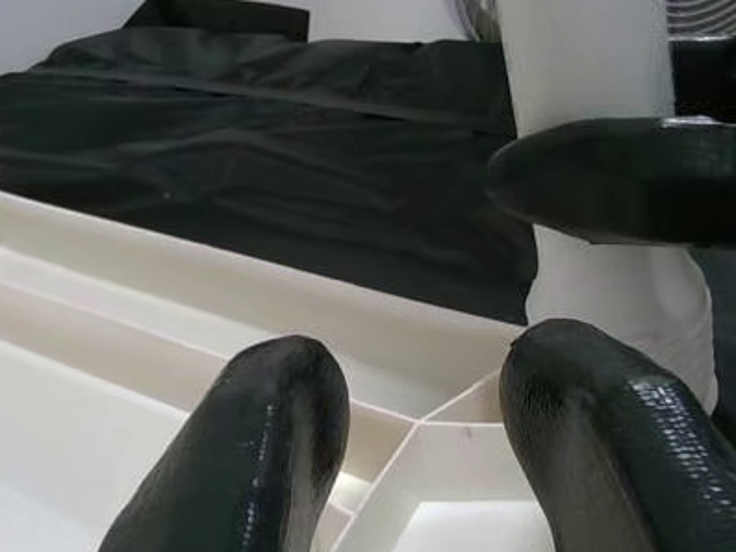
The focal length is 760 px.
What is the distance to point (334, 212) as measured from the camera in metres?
0.413

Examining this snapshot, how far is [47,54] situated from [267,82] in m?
0.176

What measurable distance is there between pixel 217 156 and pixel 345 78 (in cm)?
15.9

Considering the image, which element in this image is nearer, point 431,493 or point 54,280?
point 431,493

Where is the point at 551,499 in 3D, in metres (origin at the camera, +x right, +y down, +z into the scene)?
(0.021, 0.025, 0.084)

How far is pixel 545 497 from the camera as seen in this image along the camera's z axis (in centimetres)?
8.7

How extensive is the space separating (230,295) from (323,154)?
0.211 meters

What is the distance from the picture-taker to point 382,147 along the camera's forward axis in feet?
1.598

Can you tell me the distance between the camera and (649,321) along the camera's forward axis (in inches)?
8.74

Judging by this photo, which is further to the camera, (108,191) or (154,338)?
(108,191)

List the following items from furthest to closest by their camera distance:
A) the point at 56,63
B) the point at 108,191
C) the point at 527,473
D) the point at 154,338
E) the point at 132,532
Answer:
the point at 56,63 > the point at 108,191 > the point at 154,338 > the point at 527,473 > the point at 132,532

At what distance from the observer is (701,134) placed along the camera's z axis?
157mm

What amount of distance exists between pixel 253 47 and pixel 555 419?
0.617 metres

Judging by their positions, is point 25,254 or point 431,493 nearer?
point 431,493

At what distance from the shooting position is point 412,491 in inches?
8.52

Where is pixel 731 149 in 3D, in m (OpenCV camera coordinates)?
(0.073, -0.025, 0.152)

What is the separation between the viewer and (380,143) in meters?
0.493

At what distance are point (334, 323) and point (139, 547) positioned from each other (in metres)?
0.208

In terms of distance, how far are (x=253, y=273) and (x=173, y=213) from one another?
0.536ft

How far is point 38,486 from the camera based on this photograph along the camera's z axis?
0.242 metres

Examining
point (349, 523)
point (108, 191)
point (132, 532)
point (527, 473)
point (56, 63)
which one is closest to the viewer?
point (132, 532)

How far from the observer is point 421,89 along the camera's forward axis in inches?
22.18

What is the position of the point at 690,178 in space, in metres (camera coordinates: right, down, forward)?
(0.067, -0.020, 0.157)
